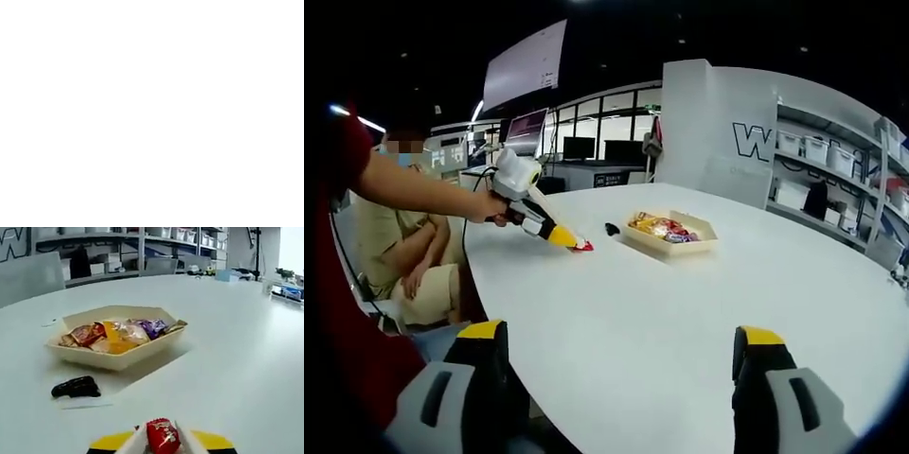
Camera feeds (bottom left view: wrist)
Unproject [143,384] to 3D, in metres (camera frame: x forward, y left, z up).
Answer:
(0.197, 0.010, -0.048)

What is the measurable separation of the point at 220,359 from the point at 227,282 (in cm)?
110.9

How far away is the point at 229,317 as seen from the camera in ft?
1.383

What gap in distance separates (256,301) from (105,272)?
232.7cm

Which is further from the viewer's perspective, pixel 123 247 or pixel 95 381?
pixel 123 247

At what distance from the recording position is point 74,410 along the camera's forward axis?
159mm

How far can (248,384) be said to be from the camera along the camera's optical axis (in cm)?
19.0

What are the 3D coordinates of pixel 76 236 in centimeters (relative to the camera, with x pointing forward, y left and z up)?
(170.6, 85.7, 118.5)

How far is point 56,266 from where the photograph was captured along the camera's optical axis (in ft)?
3.001

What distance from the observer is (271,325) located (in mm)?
381

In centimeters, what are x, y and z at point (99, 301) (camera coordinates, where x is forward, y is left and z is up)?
(57.5, 17.3, 12.9)

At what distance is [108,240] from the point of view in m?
2.405

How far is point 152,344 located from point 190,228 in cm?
425.4

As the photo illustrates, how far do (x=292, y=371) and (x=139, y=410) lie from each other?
0.223 meters

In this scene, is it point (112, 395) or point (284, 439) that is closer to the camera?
point (284, 439)

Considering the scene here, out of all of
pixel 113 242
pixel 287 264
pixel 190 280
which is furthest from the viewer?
pixel 287 264

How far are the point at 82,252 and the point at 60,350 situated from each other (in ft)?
8.257

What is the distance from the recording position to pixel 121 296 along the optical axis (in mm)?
639

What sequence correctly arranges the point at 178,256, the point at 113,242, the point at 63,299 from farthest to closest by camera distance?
the point at 178,256 → the point at 113,242 → the point at 63,299

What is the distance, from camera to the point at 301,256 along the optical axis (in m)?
3.478

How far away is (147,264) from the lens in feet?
7.800

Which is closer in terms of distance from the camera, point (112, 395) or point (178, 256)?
point (112, 395)

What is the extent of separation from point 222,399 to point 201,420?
3.7 centimetres
